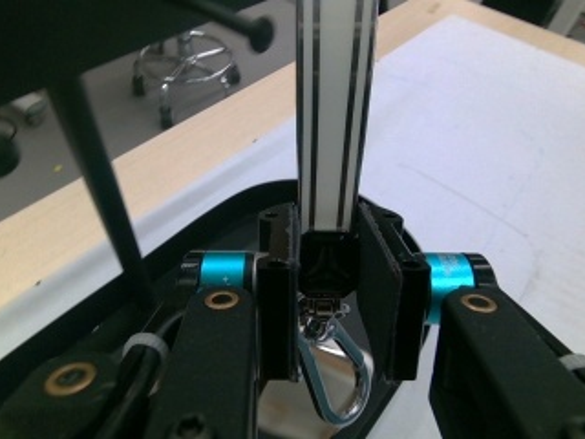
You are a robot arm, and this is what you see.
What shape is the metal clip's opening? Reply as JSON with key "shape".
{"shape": "teardrop"}
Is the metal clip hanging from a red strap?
No, the strap is white and black.
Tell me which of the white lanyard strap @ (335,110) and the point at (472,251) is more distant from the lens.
point at (472,251)
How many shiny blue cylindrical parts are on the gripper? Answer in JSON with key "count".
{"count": 2}
